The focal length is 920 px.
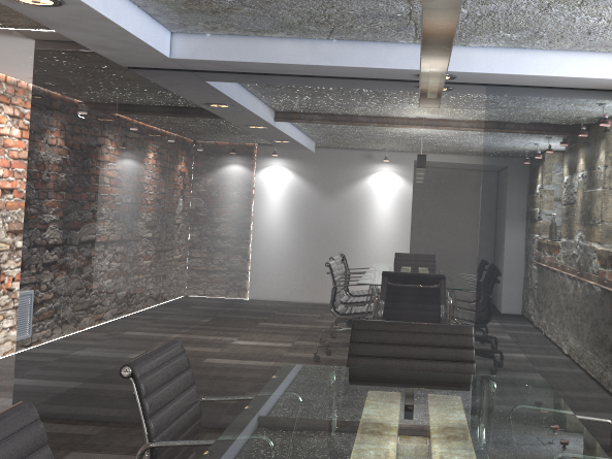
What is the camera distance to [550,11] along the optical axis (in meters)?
3.80

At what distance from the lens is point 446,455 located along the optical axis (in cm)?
207

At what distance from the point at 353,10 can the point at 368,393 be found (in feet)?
6.43

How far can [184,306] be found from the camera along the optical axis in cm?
529

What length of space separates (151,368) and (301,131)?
290cm

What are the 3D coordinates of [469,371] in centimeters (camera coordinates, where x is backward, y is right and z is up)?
(-344, 62, -54)

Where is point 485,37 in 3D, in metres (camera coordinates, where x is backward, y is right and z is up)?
(-4.43, 0.88, 0.95)

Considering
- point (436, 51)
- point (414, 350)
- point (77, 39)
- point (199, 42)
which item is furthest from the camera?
point (199, 42)

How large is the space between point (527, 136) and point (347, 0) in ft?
5.39

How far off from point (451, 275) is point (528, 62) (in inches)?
49.9

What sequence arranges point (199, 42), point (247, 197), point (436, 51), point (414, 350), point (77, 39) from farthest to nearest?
point (247, 197)
point (199, 42)
point (77, 39)
point (414, 350)
point (436, 51)

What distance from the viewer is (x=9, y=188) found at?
518 cm

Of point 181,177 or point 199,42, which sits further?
point 181,177

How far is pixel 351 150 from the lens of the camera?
5.17 metres

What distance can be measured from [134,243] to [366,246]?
132cm

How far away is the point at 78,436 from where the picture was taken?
498 centimetres

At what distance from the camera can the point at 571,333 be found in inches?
197

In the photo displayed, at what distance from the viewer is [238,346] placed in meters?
5.25

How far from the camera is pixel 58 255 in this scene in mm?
5373

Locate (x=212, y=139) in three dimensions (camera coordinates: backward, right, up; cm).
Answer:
(-526, -53, 51)

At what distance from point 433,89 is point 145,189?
2.92 m

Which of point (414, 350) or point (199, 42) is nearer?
point (414, 350)
